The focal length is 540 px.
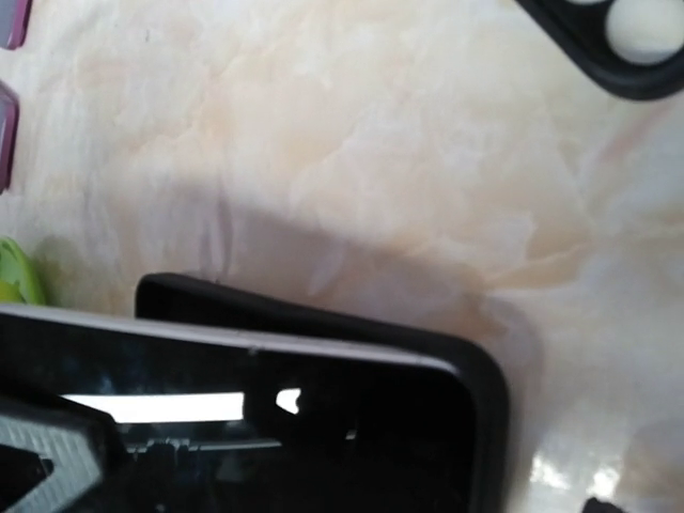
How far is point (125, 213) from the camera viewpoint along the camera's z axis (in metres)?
0.233

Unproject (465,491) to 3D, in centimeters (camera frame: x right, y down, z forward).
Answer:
(2.8, 5.1, 11.2)

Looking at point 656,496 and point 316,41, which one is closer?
point 656,496

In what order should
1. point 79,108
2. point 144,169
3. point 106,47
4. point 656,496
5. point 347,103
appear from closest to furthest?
point 656,496
point 347,103
point 144,169
point 106,47
point 79,108

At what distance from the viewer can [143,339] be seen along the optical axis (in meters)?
0.124

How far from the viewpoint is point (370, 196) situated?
14.2 cm

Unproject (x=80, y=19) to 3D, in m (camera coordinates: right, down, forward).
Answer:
(-0.141, -0.131, 0.270)

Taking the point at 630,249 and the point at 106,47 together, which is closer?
the point at 630,249

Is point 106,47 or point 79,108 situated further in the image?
point 79,108

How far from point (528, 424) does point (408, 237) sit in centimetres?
5.3

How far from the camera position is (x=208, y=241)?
19.1 centimetres

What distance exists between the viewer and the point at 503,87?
115mm

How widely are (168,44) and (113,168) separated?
0.066 meters

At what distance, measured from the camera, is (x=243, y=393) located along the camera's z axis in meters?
0.120

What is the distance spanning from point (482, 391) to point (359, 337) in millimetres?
34

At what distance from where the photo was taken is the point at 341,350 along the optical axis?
0.114m

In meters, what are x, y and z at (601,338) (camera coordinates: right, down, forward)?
(0.054, 0.016, 0.103)

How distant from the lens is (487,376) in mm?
111

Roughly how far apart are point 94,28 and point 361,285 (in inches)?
8.41

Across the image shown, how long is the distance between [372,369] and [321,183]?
0.061 metres

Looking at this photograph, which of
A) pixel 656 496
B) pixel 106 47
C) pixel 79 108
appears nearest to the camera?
pixel 656 496

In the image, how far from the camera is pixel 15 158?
0.349 meters

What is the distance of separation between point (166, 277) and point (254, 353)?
95 mm
